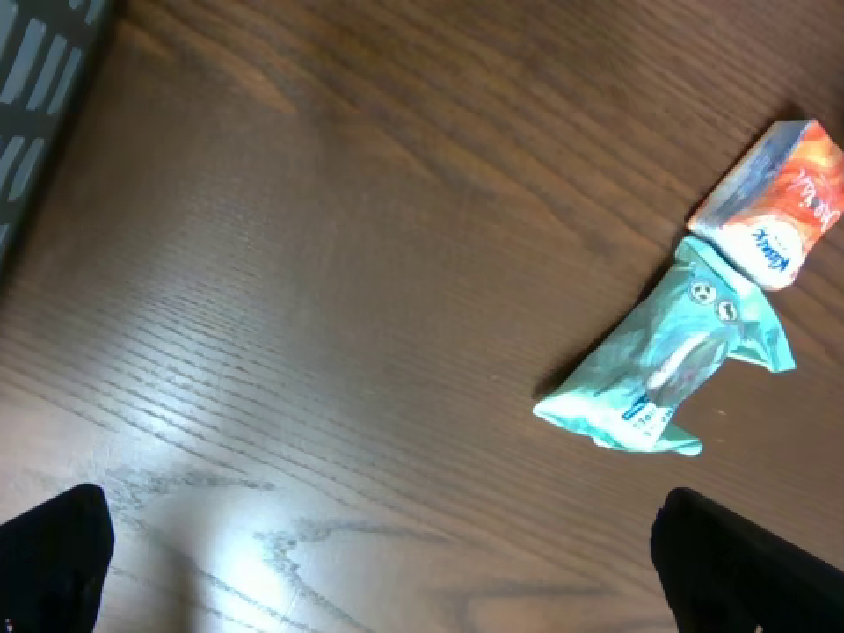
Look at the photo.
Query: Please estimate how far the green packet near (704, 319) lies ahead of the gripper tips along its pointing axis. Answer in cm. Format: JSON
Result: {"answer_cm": 18.4}
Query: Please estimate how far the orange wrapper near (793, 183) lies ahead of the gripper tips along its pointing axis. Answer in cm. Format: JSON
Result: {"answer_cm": 20.8}
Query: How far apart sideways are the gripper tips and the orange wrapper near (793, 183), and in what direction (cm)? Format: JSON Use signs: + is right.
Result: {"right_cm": 20.4}
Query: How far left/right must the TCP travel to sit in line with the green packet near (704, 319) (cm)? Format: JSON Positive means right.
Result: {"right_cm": 16.2}
